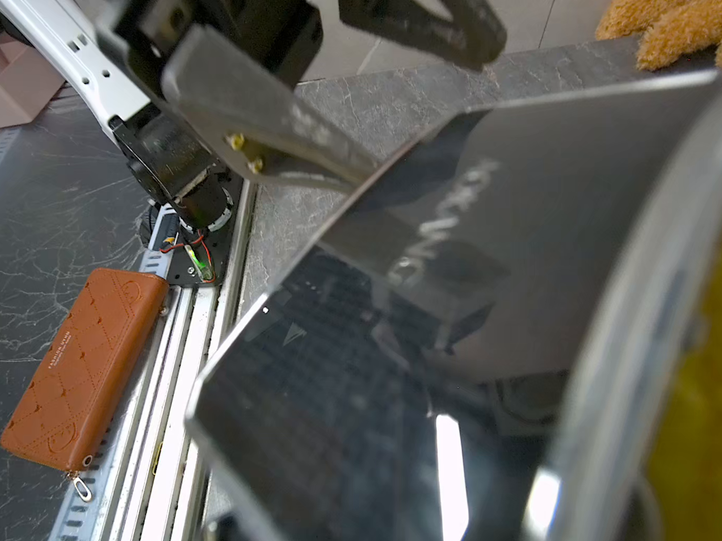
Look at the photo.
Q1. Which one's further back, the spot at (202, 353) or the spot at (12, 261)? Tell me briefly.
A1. The spot at (12, 261) is more distant.

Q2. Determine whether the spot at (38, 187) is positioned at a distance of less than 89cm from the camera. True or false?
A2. true

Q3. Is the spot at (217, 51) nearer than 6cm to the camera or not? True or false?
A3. false

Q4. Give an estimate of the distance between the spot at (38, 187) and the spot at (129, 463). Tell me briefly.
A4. Around 46.6cm, point to point.

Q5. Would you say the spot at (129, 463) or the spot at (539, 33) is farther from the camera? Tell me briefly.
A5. The farther one is the spot at (539, 33).

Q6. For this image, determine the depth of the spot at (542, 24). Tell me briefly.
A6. About 58.9cm from the camera.

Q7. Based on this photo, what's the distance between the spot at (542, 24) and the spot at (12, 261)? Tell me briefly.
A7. ~85.4cm

